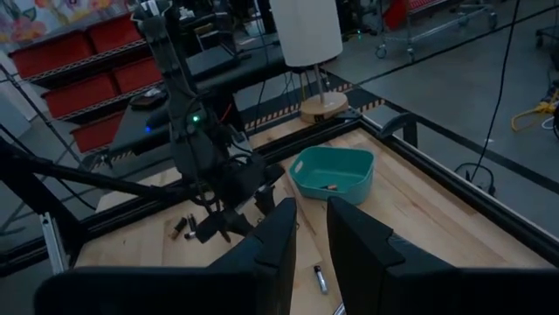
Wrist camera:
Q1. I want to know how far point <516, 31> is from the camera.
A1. 119.0 in

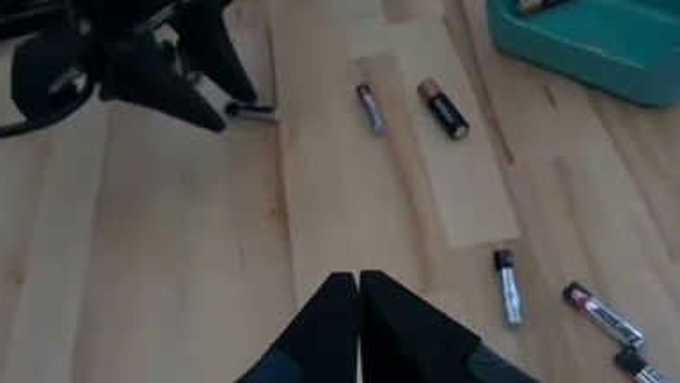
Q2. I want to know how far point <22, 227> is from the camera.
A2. 15.6 in

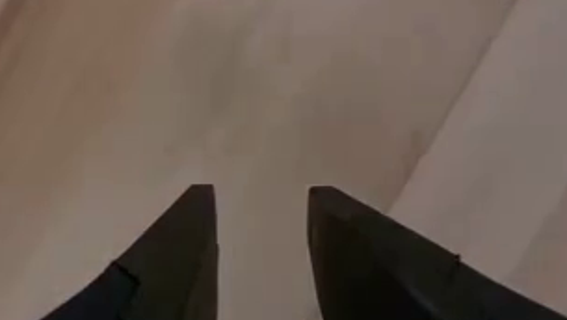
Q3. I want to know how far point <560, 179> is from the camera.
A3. 8.2 in

